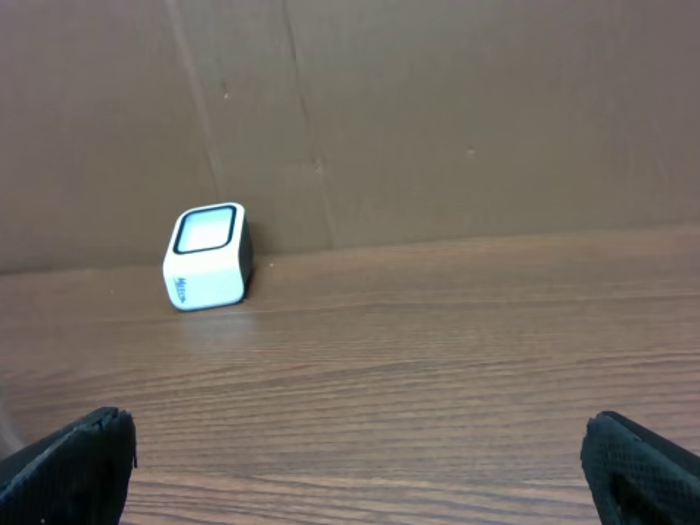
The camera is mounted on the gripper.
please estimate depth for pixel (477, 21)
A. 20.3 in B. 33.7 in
A. 20.3 in
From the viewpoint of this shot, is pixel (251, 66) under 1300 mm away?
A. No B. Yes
B. Yes
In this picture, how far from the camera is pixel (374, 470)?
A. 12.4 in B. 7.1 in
A. 12.4 in
